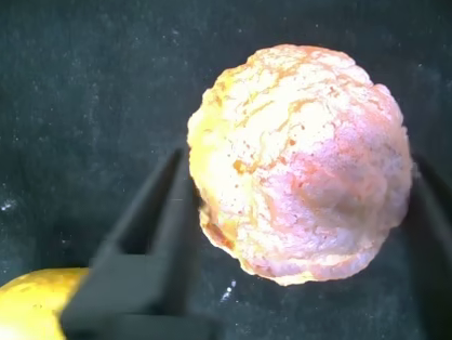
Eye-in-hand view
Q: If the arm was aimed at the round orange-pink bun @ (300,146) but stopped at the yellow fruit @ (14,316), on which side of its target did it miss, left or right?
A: left
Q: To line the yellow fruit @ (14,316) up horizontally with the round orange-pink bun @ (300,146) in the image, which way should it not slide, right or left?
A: left
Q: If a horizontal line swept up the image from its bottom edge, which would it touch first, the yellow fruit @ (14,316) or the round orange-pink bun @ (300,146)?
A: the yellow fruit
